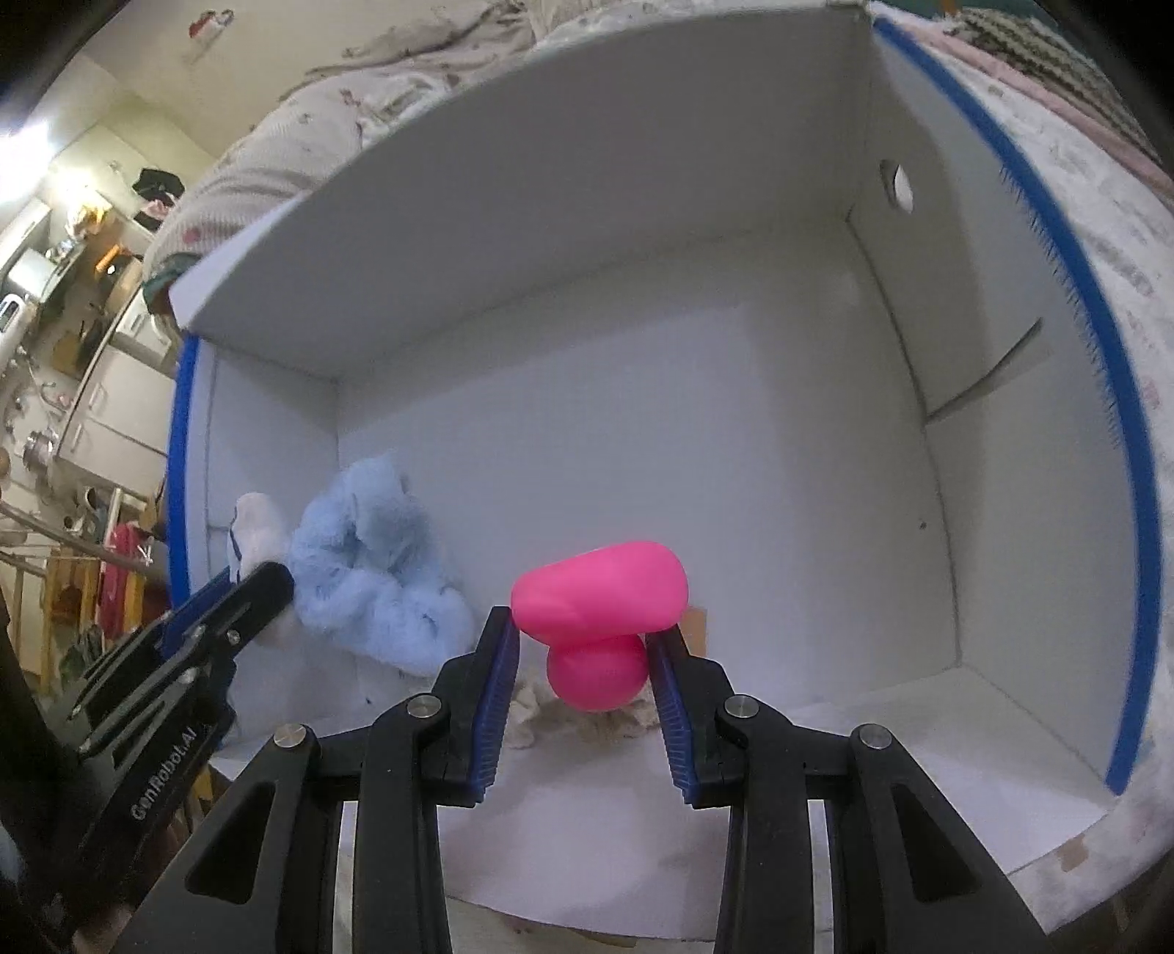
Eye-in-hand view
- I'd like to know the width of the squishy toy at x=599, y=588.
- 36 mm
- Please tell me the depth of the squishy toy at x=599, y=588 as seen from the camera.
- 99 mm
